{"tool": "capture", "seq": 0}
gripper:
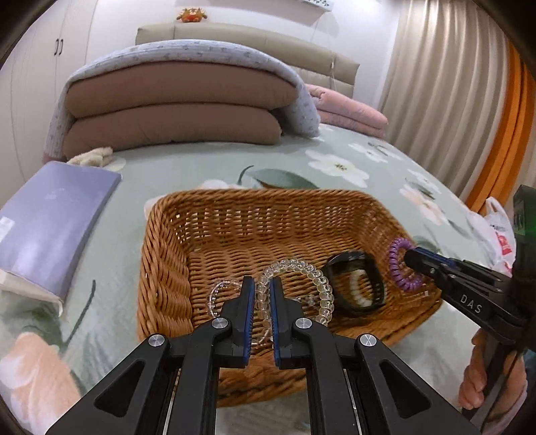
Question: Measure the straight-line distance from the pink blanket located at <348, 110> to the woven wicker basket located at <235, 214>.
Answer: 124.4 centimeters

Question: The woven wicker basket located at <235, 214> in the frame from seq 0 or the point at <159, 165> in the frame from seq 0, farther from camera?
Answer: the point at <159, 165> in the frame from seq 0

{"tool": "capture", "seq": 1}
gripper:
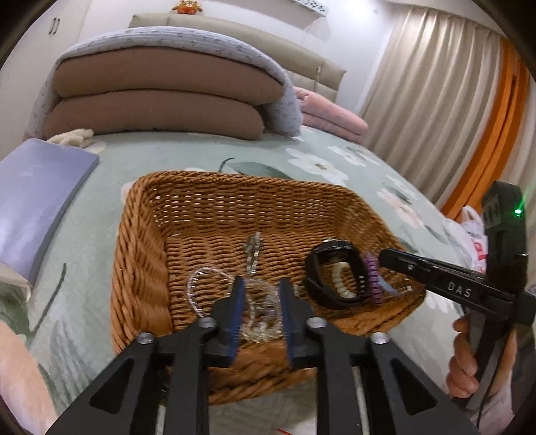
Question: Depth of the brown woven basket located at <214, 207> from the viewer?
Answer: 21.1 centimeters

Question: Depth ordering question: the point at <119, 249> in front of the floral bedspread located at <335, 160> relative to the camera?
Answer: yes

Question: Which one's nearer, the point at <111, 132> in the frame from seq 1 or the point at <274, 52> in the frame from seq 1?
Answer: the point at <111, 132> in the frame from seq 1

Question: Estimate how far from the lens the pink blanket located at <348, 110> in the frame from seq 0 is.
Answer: 106.1 centimeters

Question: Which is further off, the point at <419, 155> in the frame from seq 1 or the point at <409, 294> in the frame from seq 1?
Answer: the point at <419, 155> in the frame from seq 1

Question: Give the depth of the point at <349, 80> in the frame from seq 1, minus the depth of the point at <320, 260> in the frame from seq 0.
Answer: 144.9 centimeters

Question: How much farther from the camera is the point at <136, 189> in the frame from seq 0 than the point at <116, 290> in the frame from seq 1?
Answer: 21.0 centimeters

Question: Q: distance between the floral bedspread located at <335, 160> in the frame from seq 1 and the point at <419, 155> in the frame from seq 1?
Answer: 137.3 centimeters

